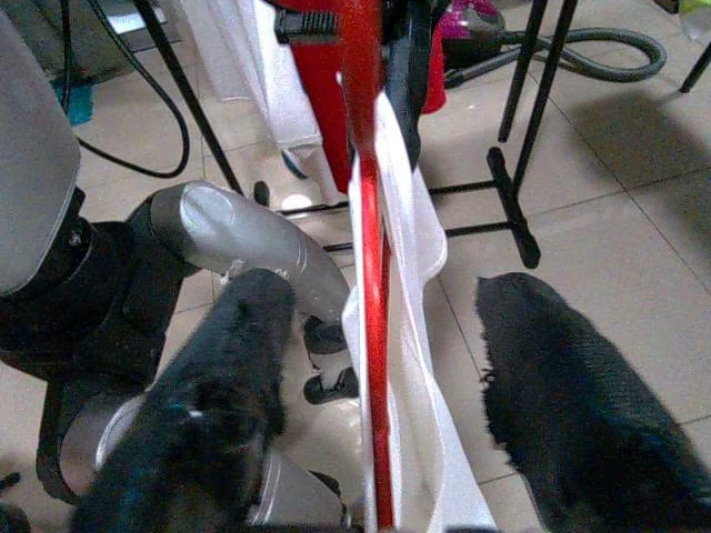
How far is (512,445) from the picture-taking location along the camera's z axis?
7.7 centimetres

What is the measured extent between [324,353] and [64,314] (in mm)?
431

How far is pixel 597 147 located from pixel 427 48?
4.178 ft

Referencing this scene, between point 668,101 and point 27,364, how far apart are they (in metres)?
1.621

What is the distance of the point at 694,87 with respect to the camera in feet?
4.345

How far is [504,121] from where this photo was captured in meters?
1.208

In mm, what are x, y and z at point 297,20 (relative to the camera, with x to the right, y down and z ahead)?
(-28, -115, 214)

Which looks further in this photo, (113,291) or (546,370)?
(113,291)

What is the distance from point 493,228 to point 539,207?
143mm

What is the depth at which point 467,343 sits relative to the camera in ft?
3.259

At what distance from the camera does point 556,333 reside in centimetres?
7.2

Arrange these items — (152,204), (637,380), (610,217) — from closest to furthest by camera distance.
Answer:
(637,380) < (152,204) < (610,217)

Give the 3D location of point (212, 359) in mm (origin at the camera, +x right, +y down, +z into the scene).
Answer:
(-23, 16, 71)

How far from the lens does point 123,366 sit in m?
0.379

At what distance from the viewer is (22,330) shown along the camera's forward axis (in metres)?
0.326

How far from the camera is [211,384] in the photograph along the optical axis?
6.7 cm

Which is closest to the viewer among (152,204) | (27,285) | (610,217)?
(27,285)

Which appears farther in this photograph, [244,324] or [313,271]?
[313,271]

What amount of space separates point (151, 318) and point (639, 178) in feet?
4.076

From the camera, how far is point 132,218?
0.442 m

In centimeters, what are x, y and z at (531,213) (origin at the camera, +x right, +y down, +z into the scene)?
(46.0, -12.0, 116.6)

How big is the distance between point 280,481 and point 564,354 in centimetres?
42.1

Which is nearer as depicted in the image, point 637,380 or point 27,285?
point 637,380
